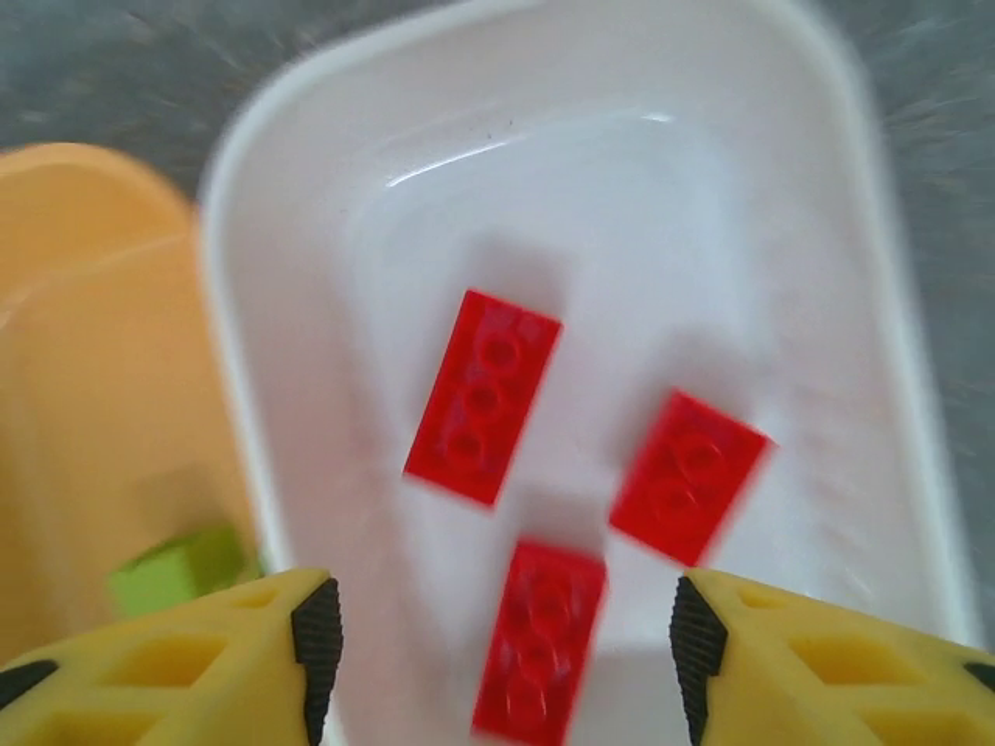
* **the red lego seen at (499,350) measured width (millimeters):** 30
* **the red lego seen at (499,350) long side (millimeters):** 62
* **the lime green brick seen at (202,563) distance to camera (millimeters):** 213
